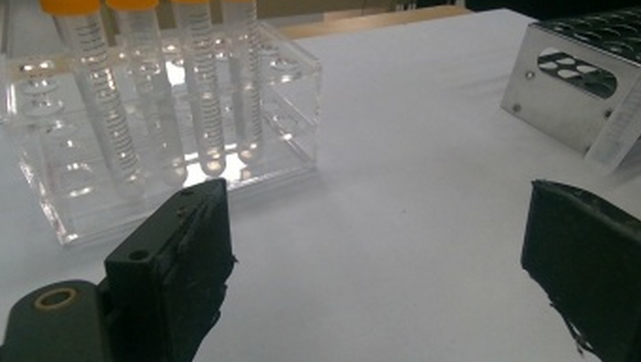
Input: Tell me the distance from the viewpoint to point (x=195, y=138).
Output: 228 mm
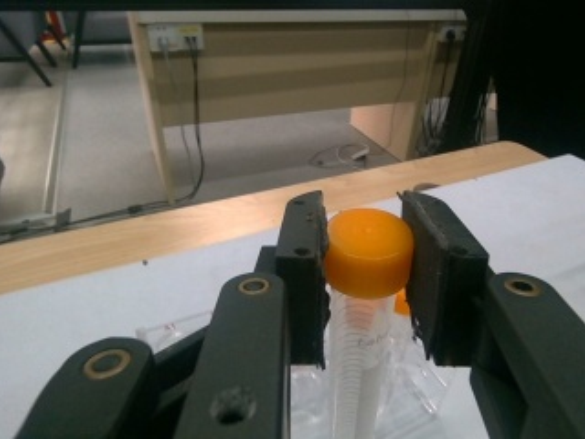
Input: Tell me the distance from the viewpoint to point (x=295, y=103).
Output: 1602 mm
